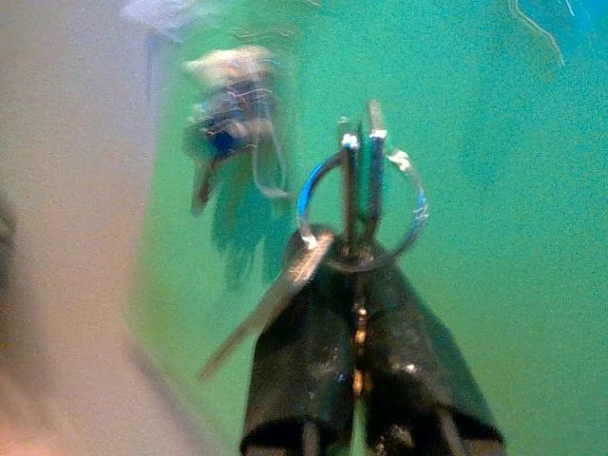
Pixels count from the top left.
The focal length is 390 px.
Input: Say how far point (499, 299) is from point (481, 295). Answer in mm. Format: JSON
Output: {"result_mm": 6}
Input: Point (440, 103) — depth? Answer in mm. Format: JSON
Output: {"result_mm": 137}
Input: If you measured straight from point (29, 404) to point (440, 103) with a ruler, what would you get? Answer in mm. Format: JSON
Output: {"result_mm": 1029}
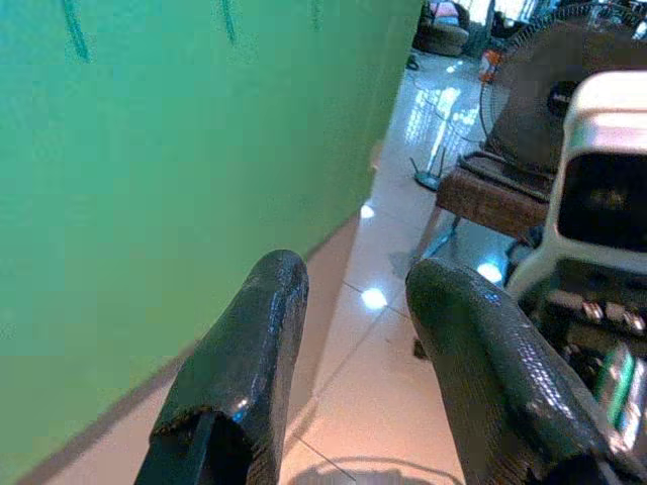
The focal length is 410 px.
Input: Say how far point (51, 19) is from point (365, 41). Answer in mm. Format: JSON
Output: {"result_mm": 309}
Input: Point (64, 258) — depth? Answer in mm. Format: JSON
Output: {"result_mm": 220}
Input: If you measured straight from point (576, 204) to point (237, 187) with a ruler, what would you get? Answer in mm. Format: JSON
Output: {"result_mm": 254}
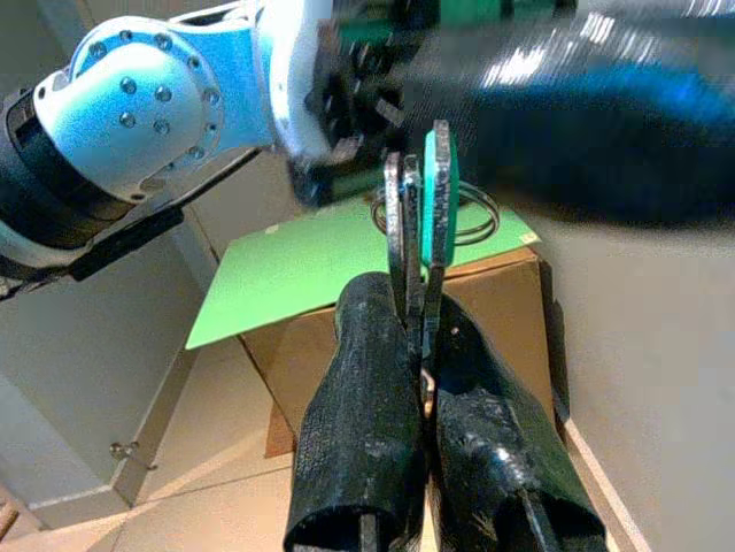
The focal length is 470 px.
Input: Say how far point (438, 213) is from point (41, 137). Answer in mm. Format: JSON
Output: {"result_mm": 183}
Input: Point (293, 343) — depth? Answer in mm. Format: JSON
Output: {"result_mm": 824}
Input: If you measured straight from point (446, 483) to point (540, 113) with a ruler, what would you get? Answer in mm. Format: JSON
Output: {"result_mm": 48}
